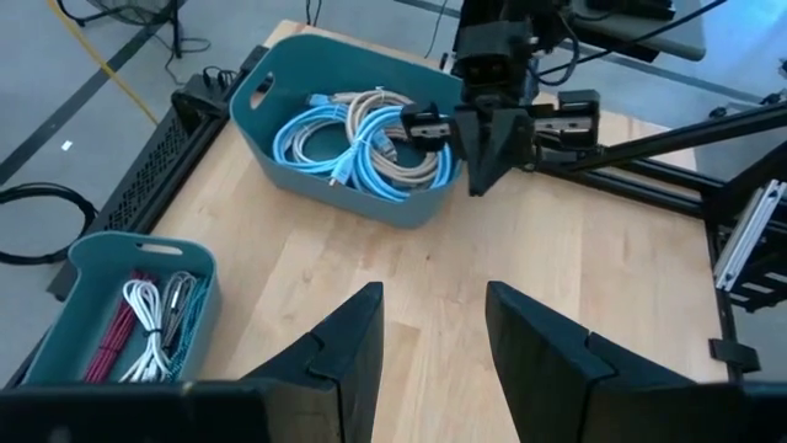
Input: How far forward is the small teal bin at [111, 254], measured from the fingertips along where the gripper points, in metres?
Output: Looks like 0.277 m.
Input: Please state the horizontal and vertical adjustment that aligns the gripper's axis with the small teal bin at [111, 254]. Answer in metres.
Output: Shift 0.308 m left and 0.112 m down.
